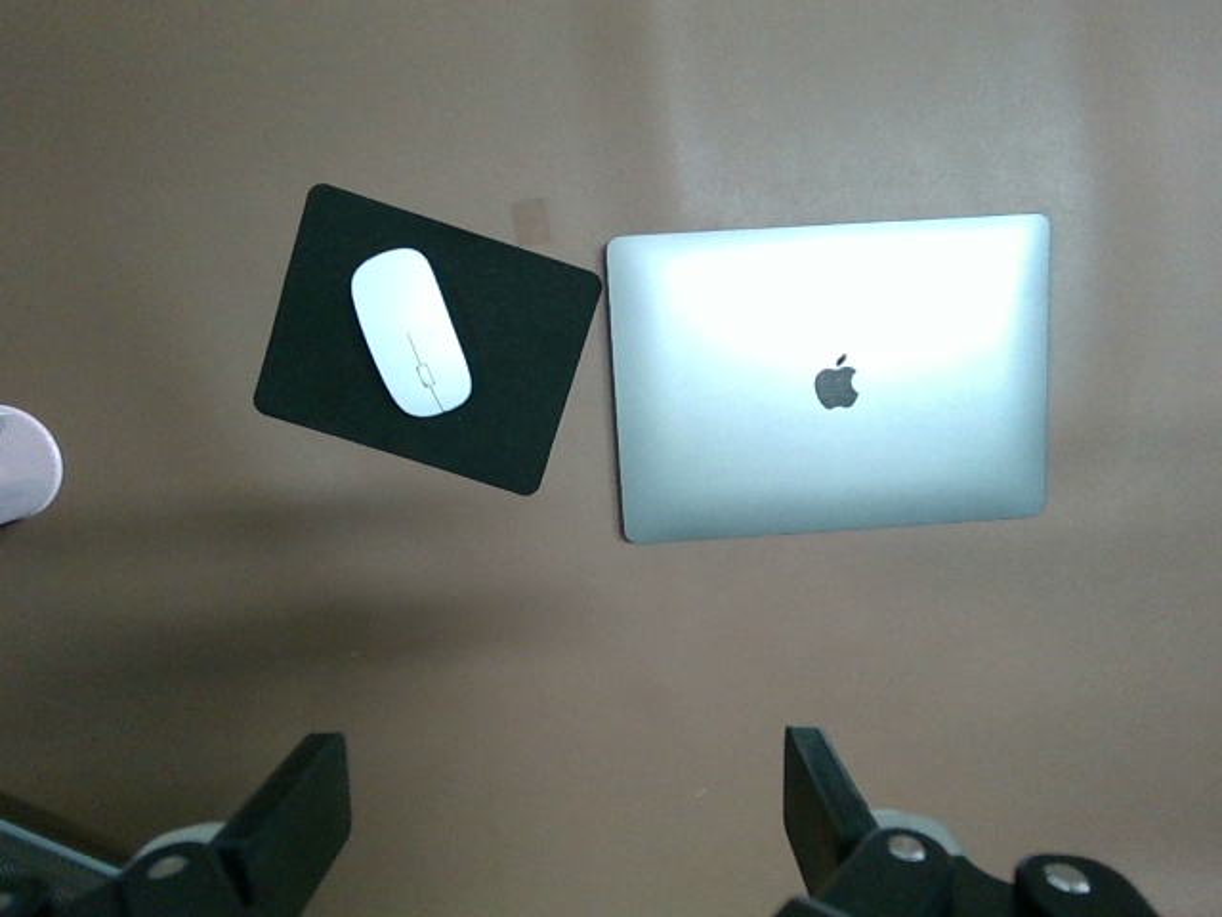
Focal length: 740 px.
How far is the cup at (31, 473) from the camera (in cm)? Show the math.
Physical size ~ 6.7 cm
Edge pixels: (31, 417), (31, 514)
Apparent size = 514 - 417 = 97 px
Distance = focal length * physical size / apparent size = 740 * 6.7 / 97 = 51.1 cm
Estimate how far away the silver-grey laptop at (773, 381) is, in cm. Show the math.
Physical size ~ 30.2 cm
Edge pixels: (615, 390), (1046, 367)
Apparent size = sqrt((1046 - 615)**2 + (390 - 367)**2) = 432 px
Distance = focal length * physical size / apparent size = 740 * 30.2 / 432 = 51.7 cm
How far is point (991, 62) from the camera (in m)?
0.489
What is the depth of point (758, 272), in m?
0.500
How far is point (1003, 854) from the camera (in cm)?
57.6
